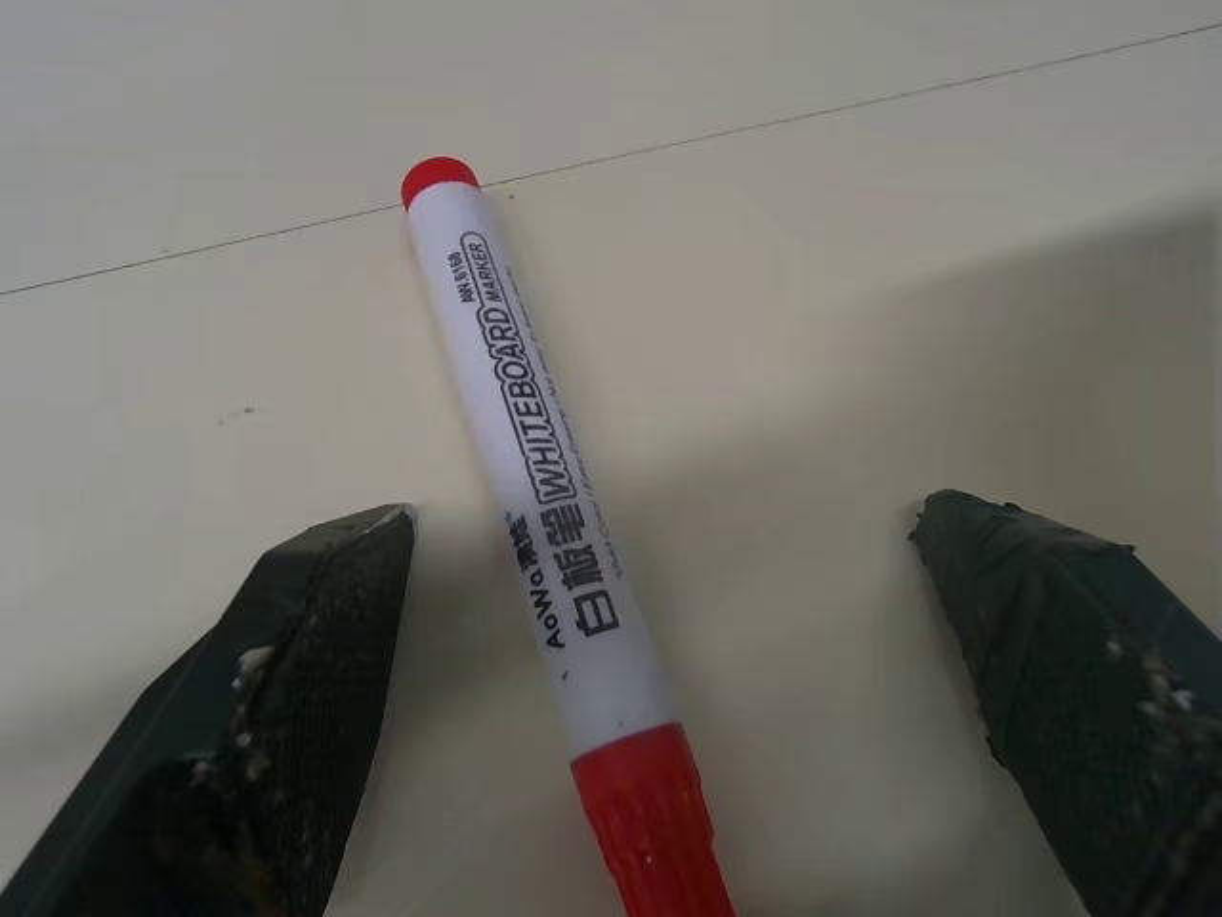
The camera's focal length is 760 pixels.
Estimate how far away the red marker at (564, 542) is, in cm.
9.5
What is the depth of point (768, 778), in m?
0.091
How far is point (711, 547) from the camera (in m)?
0.105
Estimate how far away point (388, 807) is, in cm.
8.6
